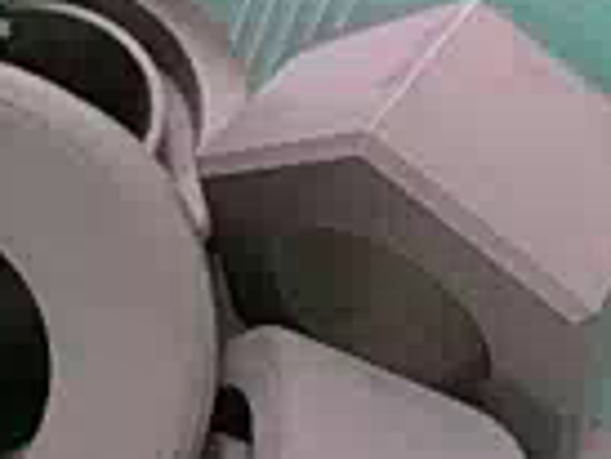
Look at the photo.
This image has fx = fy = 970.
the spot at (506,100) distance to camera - 6.8 inches
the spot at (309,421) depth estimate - 6.3 inches
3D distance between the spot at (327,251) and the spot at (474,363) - 1.4 inches
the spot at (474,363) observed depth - 7.3 inches
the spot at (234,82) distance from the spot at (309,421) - 3.9 inches
